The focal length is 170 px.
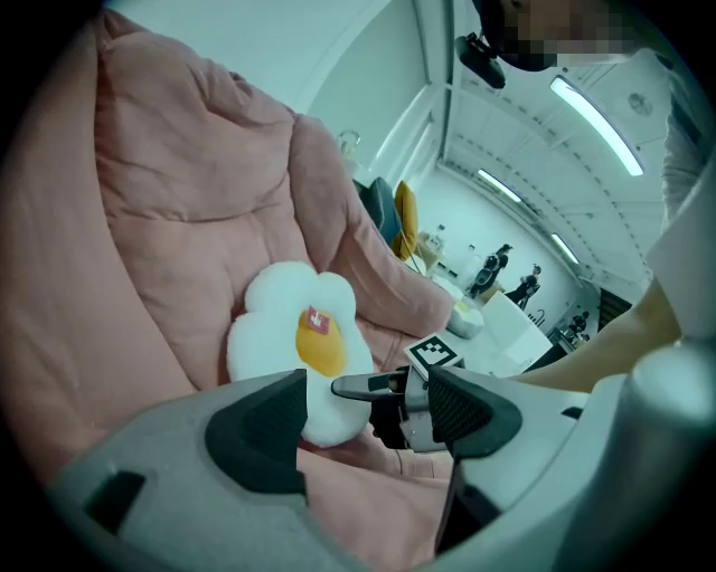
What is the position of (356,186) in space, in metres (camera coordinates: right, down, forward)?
(-0.032, -0.355, 0.534)

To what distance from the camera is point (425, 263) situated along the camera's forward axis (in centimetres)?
289.5

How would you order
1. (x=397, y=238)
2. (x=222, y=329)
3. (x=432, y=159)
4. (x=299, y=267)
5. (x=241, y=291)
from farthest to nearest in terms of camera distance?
1. (x=432, y=159)
2. (x=397, y=238)
3. (x=299, y=267)
4. (x=241, y=291)
5. (x=222, y=329)

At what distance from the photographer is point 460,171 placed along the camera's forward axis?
3.905 meters

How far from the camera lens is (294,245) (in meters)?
0.352

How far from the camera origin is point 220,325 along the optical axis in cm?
17.6

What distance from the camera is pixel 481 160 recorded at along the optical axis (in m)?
2.670

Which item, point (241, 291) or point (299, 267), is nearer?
point (241, 291)

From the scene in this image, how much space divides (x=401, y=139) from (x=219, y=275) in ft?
8.158

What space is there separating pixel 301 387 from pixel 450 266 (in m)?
5.592

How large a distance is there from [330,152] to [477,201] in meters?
5.418

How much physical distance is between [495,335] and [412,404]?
309.1cm

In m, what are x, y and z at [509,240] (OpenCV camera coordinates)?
(4.213, -1.391, 3.989)

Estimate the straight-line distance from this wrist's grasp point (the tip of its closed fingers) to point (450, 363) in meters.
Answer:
0.147

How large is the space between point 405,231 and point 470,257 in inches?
183.74

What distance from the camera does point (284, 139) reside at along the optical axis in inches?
9.94

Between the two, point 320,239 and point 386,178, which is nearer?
point 320,239

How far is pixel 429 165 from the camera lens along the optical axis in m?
3.443

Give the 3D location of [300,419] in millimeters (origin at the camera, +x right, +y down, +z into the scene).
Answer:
(-34, 69, 72)

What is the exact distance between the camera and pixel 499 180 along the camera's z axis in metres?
2.904

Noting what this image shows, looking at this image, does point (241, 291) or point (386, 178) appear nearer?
point (241, 291)

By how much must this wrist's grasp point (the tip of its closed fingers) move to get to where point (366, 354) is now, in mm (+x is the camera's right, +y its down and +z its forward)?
(-6, 97, 256)

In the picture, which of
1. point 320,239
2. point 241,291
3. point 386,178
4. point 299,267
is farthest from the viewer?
point 386,178

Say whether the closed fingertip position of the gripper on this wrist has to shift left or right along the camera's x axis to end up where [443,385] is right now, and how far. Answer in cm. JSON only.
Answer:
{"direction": "right", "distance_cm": 2.9}

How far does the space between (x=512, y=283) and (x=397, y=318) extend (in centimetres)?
579.6

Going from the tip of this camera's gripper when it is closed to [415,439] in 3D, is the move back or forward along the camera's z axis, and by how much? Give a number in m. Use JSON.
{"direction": "forward", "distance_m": 0.050}

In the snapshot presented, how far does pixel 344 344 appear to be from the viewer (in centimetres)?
33.8
